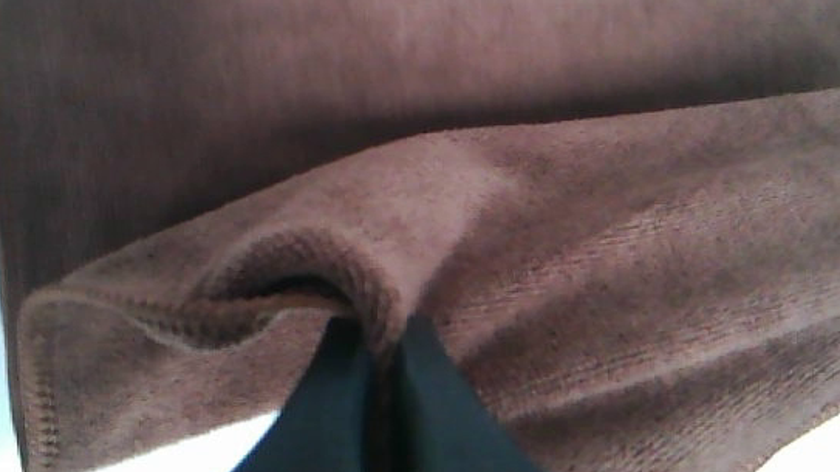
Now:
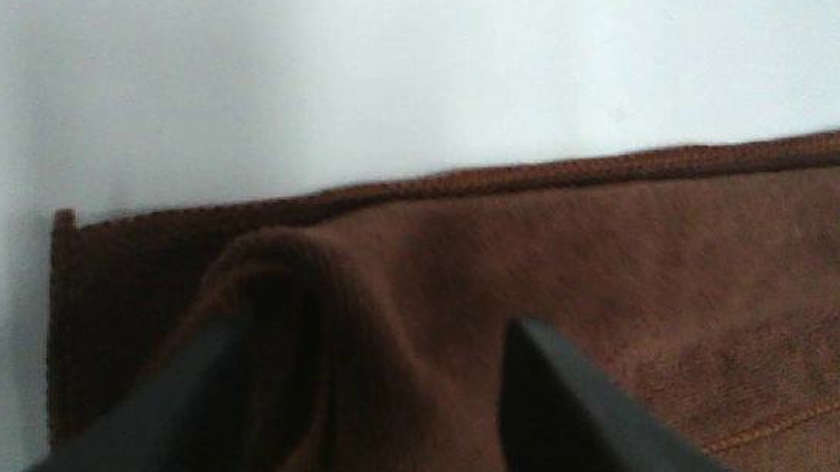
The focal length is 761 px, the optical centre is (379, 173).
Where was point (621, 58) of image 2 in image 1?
out of view
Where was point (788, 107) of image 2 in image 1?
out of view
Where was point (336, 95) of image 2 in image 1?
out of view
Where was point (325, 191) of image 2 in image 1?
out of view
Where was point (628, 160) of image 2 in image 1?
out of view
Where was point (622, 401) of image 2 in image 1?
on the gripper
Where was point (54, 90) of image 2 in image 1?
out of view
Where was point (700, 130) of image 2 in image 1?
out of view
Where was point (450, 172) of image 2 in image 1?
out of view
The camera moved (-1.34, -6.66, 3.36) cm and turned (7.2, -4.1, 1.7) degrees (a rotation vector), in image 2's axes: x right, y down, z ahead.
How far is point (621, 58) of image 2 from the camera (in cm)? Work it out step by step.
Same point in image 1: out of view, so can't triangulate
Depth by eye ≈ 18.9 cm
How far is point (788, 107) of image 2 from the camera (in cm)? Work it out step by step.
Same point in image 1: out of view, so can't triangulate
Depth by eye ≈ 21.2 cm
